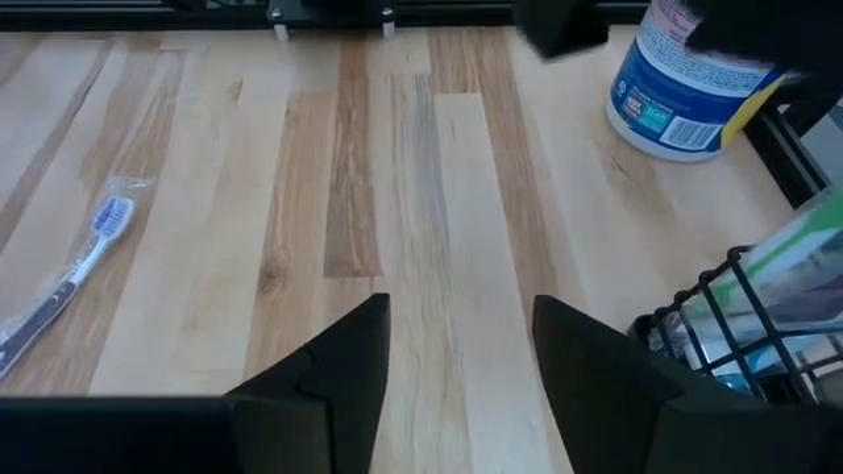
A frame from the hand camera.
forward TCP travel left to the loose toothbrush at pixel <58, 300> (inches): 5.6
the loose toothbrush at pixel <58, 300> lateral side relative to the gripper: left
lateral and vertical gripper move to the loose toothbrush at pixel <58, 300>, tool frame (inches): 9.6 left and 3.0 down
